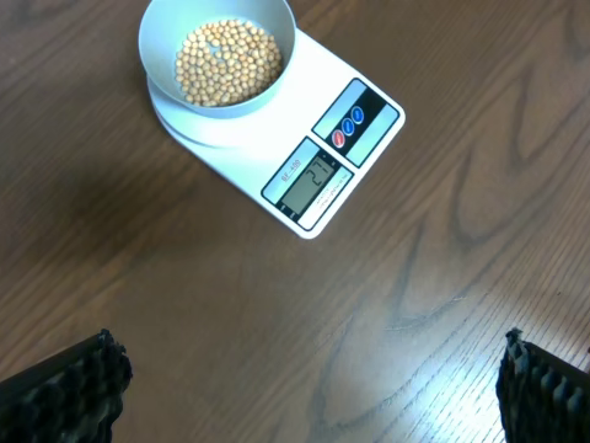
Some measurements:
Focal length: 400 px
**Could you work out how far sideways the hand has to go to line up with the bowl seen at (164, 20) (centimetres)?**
left: 12.2

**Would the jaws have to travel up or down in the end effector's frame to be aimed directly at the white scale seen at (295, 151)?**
down

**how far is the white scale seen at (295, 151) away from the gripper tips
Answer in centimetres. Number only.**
27.7

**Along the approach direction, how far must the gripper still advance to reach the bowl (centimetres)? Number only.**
28.5

